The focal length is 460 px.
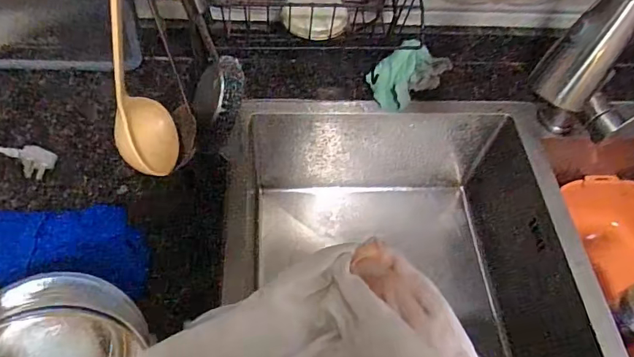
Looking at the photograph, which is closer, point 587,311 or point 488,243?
point 587,311

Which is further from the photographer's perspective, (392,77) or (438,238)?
(438,238)

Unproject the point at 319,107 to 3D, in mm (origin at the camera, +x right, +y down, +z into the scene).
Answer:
(3, -105, 682)

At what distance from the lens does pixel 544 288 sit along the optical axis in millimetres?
606

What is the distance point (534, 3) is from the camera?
0.647 meters

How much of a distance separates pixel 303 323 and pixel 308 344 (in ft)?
0.043

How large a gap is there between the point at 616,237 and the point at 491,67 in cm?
37.4

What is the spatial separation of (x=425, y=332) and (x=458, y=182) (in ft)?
1.946

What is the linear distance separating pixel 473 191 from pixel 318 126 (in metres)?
0.297

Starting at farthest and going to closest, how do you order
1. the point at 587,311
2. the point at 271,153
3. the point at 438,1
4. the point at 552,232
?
the point at 271,153 → the point at 438,1 → the point at 552,232 → the point at 587,311

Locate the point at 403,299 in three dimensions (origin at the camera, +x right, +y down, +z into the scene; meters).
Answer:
(0.054, 0.075, 0.287)

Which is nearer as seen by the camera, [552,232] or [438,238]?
[552,232]

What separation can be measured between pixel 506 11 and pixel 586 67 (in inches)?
13.78

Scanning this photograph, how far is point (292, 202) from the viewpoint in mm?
817

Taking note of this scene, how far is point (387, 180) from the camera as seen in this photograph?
32.00 inches

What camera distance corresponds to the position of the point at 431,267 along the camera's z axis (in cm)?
77.5

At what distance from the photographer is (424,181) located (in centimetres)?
82.2

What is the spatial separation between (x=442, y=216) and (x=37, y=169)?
1.969 feet

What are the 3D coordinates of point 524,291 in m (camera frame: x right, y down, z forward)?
(0.291, 0.159, 0.649)

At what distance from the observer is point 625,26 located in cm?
34.2

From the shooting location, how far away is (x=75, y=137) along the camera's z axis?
0.606 metres

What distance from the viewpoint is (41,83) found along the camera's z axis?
0.638 m

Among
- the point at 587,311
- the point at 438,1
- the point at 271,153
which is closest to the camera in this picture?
the point at 587,311
